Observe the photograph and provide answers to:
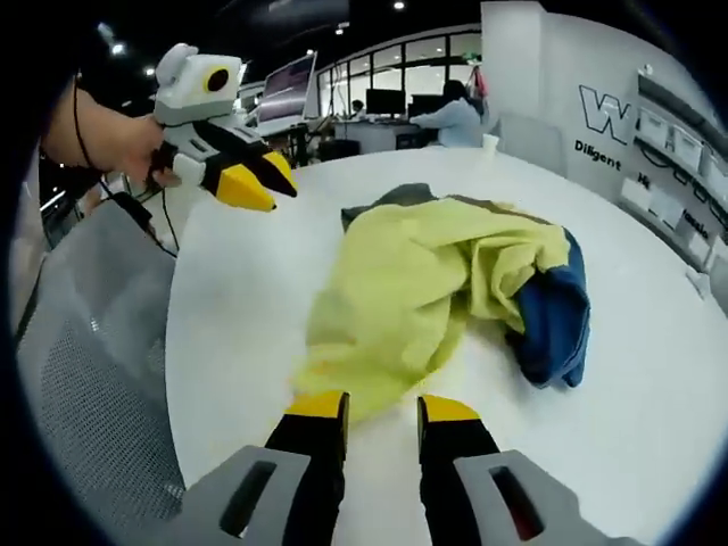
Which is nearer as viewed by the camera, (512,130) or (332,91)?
(512,130)

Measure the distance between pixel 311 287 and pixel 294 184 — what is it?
0.314 feet

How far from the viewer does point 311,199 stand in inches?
15.43

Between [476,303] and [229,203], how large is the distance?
0.660 ft

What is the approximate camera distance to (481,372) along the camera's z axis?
15.1cm

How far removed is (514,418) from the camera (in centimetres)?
12.2

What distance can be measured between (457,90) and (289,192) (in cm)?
219.8

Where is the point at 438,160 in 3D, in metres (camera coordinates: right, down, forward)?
(0.175, -0.358, 0.611)

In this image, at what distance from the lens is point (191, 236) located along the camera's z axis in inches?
13.08

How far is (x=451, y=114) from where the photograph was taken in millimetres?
1574

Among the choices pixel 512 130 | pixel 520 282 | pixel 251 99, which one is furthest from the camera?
pixel 251 99

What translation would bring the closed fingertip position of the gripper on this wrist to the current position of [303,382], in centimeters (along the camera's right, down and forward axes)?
(-6.0, 0.8, 1.5)

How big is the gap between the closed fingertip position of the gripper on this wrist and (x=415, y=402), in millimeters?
25

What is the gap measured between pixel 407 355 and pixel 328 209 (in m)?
0.283

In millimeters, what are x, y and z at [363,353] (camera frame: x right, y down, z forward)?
(-8, 40, 139)

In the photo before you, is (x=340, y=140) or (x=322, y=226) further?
(x=340, y=140)

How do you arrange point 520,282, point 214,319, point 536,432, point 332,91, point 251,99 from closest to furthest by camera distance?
point 536,432 < point 520,282 < point 214,319 < point 251,99 < point 332,91

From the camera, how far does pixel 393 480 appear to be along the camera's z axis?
10.1 centimetres

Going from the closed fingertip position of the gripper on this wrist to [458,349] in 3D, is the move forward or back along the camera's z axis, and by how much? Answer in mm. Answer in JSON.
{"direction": "forward", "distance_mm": 39}

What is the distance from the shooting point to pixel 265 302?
0.683 feet

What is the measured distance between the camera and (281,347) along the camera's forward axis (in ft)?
0.562

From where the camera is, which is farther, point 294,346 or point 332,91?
point 332,91

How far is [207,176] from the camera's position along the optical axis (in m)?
0.136

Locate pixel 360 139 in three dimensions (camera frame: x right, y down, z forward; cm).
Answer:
(-18.6, -156.0, 222.7)

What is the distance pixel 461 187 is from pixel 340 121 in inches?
105.03

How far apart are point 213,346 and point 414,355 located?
0.167 m

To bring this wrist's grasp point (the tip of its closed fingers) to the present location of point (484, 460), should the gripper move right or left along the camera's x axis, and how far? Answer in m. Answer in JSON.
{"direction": "right", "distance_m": 0.020}
